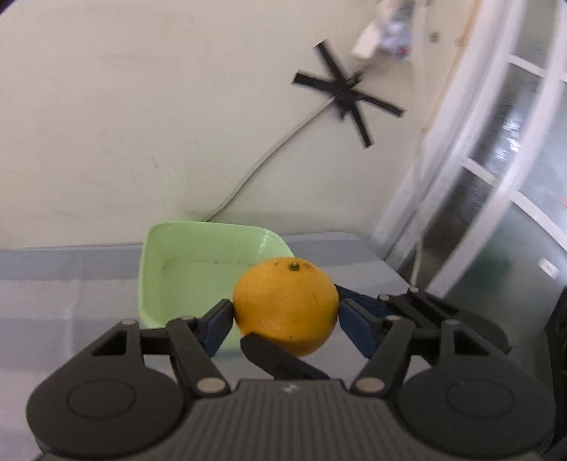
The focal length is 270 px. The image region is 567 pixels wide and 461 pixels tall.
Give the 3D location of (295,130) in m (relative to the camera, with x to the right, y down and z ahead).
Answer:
(0.016, -0.135, 0.344)

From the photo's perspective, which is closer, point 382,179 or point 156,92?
point 156,92

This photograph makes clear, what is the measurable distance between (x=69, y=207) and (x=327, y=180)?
38.5 cm

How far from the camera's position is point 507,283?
361 millimetres

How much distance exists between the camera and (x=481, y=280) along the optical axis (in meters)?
0.406

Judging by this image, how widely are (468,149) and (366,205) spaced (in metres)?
0.252

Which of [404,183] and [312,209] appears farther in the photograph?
[404,183]

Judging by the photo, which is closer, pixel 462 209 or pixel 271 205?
pixel 271 205

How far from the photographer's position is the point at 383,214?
22.36 inches

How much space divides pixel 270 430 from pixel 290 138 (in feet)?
1.149

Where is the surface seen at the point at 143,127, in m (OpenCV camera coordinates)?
(-0.155, -0.116, 0.254)

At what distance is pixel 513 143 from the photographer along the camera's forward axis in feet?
1.153

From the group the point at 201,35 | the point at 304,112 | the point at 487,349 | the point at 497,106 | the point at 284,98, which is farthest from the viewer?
the point at 497,106

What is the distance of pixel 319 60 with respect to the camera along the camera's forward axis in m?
0.293

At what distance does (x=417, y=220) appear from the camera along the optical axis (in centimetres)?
54.0

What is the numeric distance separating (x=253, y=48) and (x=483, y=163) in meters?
0.466

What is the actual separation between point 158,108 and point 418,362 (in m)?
0.435

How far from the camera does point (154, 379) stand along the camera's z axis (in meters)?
0.057

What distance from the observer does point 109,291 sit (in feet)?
0.835

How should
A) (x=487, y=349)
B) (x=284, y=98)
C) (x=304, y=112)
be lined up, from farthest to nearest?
(x=304, y=112) → (x=284, y=98) → (x=487, y=349)

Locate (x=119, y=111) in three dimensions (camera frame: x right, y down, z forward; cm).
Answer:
(-17.6, -12.9, 22.9)

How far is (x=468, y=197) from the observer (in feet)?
1.479

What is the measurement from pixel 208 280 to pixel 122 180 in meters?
0.164
